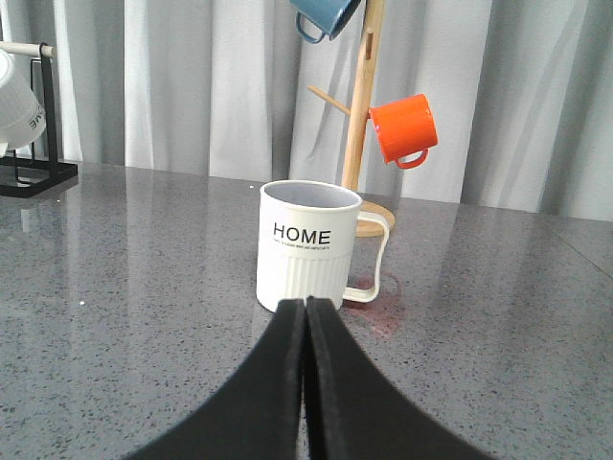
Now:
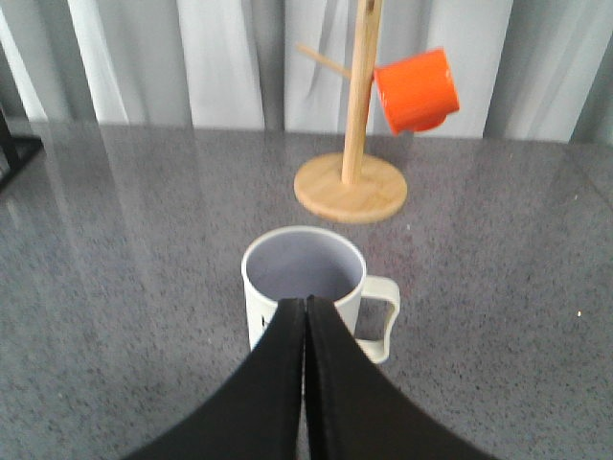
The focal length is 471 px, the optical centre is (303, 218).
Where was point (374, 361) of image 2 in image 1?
[364, 300]
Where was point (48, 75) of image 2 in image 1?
[92, 123]
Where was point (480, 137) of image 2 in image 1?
[457, 202]
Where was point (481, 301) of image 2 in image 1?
[461, 286]
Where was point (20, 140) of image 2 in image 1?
[59, 165]
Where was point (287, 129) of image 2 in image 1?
hidden
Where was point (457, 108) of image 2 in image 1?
[436, 143]
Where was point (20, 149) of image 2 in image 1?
[60, 169]
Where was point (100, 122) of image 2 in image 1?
[128, 165]
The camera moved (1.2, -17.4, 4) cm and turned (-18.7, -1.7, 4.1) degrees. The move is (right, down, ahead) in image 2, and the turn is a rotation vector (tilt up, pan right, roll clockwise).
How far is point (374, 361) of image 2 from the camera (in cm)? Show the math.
In image 1: (364, 300)
Lens distortion: small
With the camera's turn undone = (364, 300) rotated by (18.7, 1.7, -4.1) degrees = (378, 140)
Shift in y = 140 - 361 = -221 px
Pixels from centre = 140 - 218 = -78 px
Depth = (focal length * move down - pixels from centre * move ahead) / shift = (471 * (-17.4) - (-78) * 4) / (-221) = (-8195.4 - (-312)) / (-221) = -7883.4 / (-221) = 35.7 cm
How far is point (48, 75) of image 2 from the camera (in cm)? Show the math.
In image 1: (92, 123)
Lens distortion: small
With the camera's turn undone = (92, 123) rotated by (18.7, 1.7, -4.1) degrees = (71, -34)
Shift in y = -34 - 75 = -109 px
Pixels from centre = -34 - 218 = -252 px
Depth = (focal length * move down - pixels from centre * move ahead) / shift = (471 * (-17.4) - (-252) * 4) / (-109) = (-8195.4 - (-1008)) / (-109) = -7187.4 / (-109) = 65.9 cm
